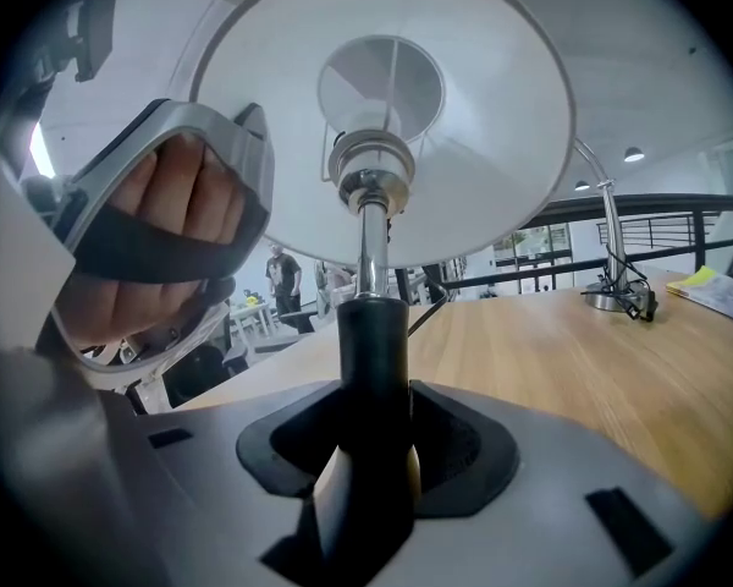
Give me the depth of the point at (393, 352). 8.9 cm
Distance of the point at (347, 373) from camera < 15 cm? Yes
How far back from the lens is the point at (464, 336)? 31.2 cm
